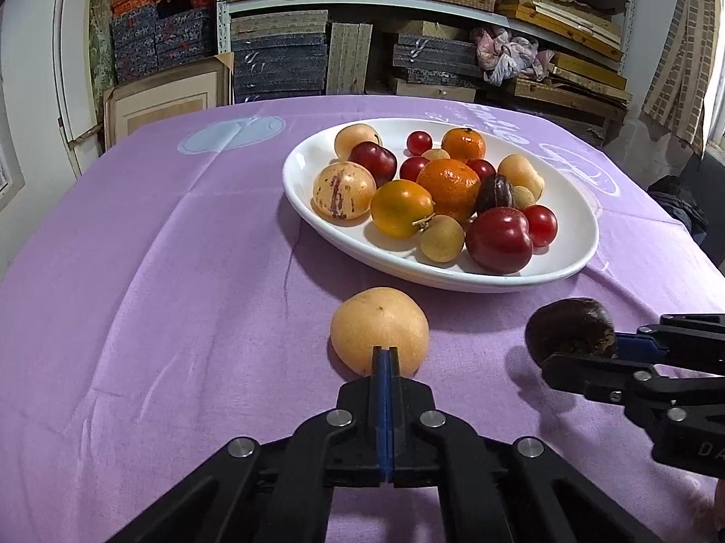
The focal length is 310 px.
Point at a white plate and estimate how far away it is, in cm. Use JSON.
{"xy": [319, 153], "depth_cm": 26.3}
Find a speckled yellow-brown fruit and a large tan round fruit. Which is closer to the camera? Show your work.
Speckled yellow-brown fruit: at (358, 132), depth ≈ 25.0 cm
Large tan round fruit: at (378, 316), depth ≈ 13.7 cm
Depths: 13.7 < 25.0
Closer to the camera: large tan round fruit
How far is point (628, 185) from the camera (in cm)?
40.4
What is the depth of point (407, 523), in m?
0.099
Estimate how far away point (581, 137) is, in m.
1.236
